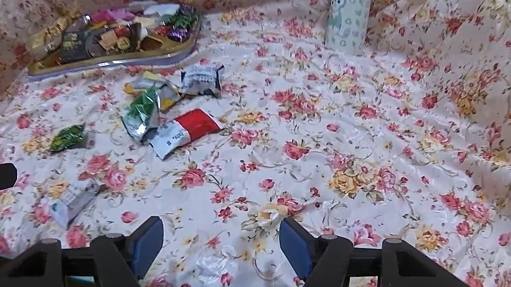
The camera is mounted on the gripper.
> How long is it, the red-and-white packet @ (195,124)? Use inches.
It's about 2.8 inches long.
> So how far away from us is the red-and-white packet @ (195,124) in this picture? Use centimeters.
31.6 centimeters, roughly.
